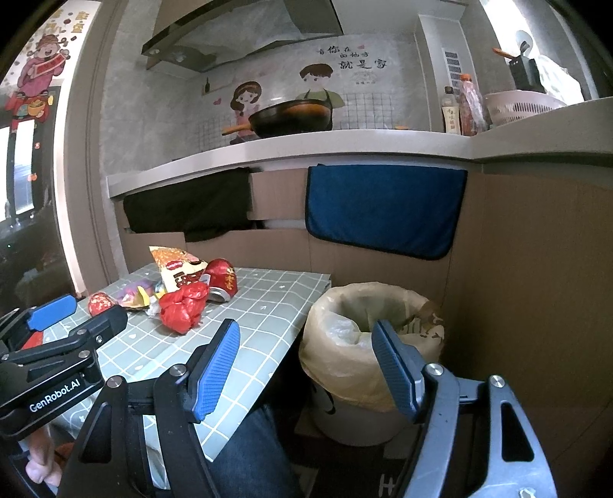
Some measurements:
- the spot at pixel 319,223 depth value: 561 mm
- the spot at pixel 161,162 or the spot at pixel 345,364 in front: the spot at pixel 345,364
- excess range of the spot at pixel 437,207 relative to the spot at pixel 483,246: 70 mm
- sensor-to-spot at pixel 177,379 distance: 68 mm
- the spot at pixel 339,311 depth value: 433 mm
